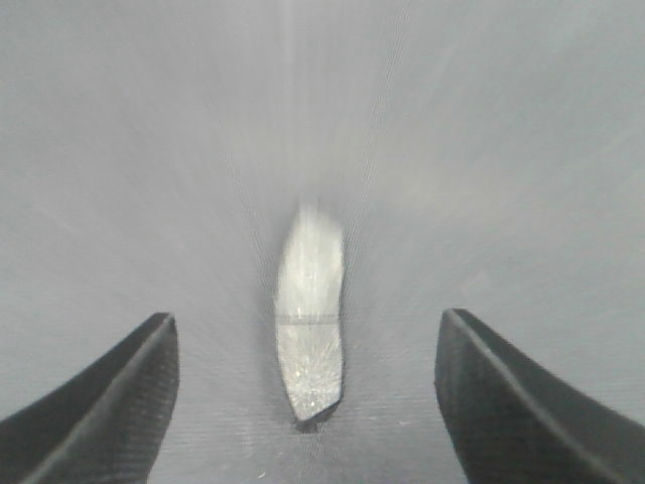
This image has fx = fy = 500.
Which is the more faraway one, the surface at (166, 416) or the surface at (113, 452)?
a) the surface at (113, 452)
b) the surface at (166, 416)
b)
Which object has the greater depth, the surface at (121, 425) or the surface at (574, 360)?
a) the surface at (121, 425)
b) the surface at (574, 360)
b)
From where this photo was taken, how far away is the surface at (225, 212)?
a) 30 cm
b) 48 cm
a)
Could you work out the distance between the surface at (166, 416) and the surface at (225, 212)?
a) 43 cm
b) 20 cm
b)
